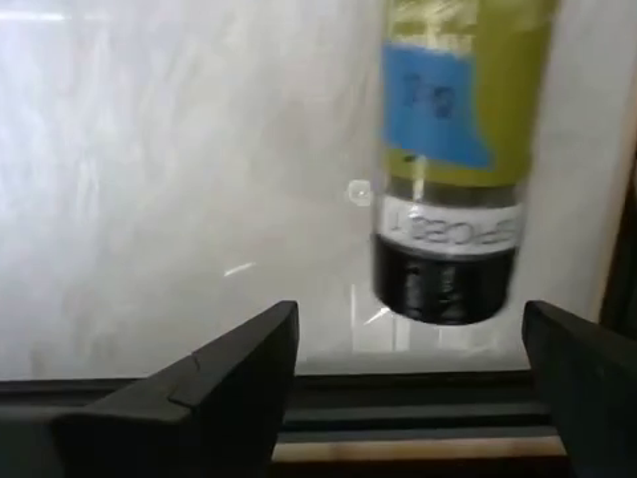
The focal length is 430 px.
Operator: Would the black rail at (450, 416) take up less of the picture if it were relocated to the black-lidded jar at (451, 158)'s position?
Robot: No
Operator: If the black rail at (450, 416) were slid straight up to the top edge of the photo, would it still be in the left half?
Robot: No
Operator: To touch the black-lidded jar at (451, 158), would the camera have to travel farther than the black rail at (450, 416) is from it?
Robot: No
